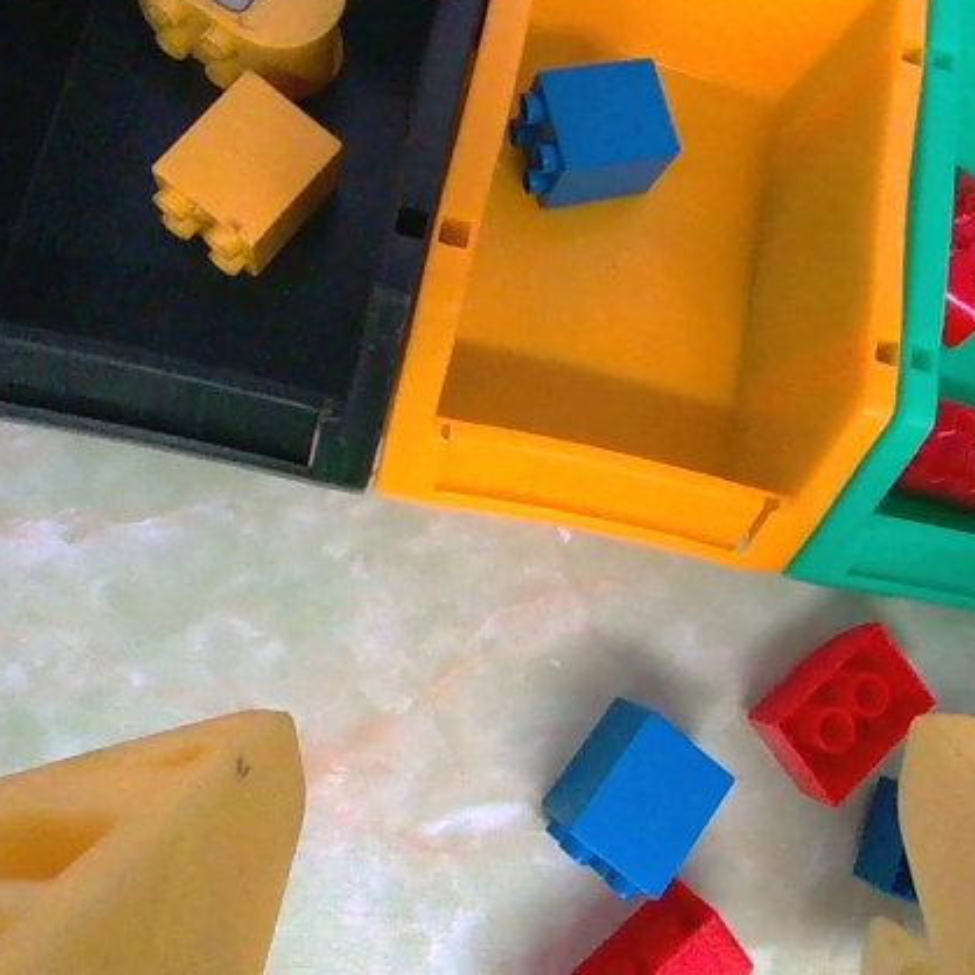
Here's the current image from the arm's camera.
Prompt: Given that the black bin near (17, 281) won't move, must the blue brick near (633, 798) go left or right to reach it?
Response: left

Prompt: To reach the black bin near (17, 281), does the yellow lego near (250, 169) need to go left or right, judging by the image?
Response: left

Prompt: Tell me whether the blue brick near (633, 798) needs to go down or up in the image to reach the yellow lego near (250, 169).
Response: up

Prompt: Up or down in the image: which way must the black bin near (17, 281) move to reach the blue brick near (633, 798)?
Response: down

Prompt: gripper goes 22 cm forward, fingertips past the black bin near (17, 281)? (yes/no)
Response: Yes.

